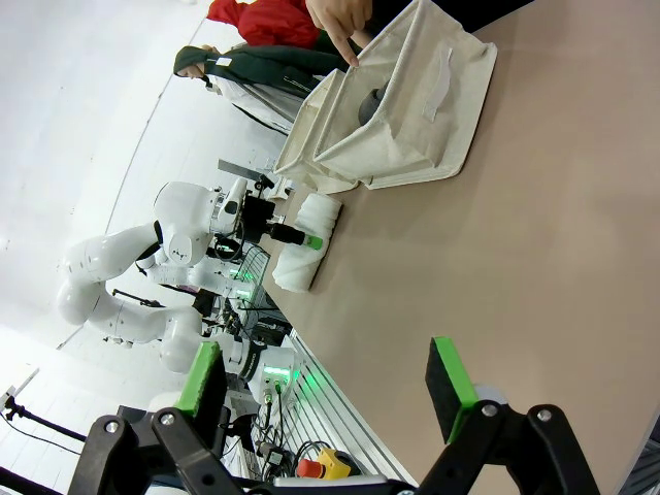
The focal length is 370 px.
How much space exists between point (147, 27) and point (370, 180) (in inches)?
201.09

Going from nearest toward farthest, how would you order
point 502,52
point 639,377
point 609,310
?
point 639,377
point 609,310
point 502,52

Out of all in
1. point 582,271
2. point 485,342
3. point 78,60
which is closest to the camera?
point 582,271

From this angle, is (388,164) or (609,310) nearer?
(609,310)

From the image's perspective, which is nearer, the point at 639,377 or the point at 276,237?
the point at 639,377

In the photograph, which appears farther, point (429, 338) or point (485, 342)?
point (429, 338)

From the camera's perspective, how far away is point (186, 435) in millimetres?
85

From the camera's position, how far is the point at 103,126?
386.8 centimetres

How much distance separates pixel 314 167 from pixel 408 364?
0.450 metres

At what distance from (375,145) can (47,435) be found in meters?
3.587

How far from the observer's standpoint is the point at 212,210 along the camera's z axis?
0.699 m

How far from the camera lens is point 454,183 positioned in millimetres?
439

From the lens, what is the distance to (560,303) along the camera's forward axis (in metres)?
0.251

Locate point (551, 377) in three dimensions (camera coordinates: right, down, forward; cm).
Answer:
(16.5, 9.2, 23.5)

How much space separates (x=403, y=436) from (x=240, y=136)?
15.230 ft

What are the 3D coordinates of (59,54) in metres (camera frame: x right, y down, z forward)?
(-3.642, -2.695, 3.498)

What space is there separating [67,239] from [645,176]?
196.91 inches

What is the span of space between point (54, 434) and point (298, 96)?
11.039ft

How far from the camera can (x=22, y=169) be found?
3.464 metres

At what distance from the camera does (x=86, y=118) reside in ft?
12.346

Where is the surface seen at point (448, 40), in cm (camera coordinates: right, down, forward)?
(15.5, -28.3, 42.0)

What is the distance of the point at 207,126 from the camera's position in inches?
171.21

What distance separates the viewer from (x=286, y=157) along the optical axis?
0.945 m
